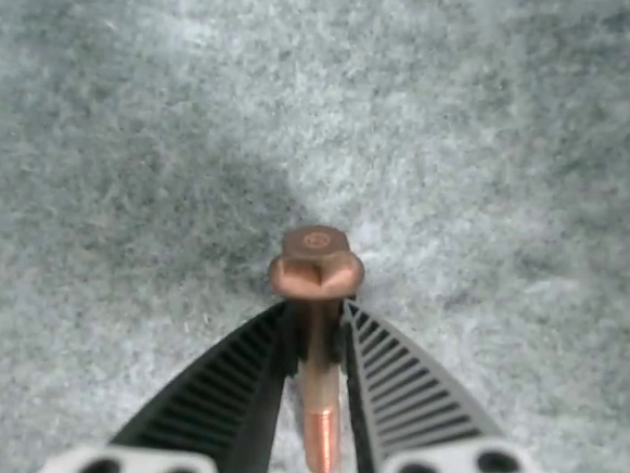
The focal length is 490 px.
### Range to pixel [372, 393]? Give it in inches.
Looks like 3.5 inches.

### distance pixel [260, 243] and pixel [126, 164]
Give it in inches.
Just about 1.7 inches.

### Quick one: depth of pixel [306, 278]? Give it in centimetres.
Close to 10.6 centimetres.

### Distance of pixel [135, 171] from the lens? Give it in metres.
Around 0.134 metres.

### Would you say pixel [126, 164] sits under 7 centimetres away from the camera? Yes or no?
No.

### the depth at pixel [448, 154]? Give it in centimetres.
It's roughly 12.4 centimetres from the lens.

